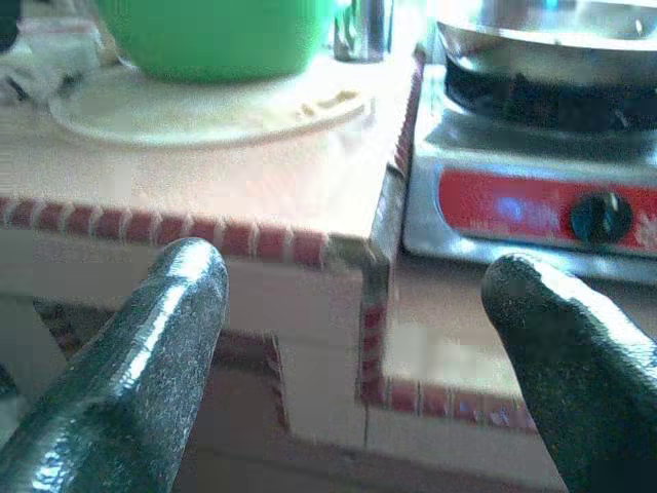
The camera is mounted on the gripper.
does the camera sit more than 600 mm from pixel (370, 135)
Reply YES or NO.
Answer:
NO
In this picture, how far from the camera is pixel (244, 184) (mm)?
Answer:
268 mm
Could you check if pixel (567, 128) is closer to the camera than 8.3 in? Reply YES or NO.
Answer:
NO
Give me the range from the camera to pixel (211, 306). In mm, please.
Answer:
87 mm
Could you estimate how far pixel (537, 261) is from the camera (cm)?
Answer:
8.7 cm
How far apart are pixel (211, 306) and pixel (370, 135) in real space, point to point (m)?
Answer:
0.285 m
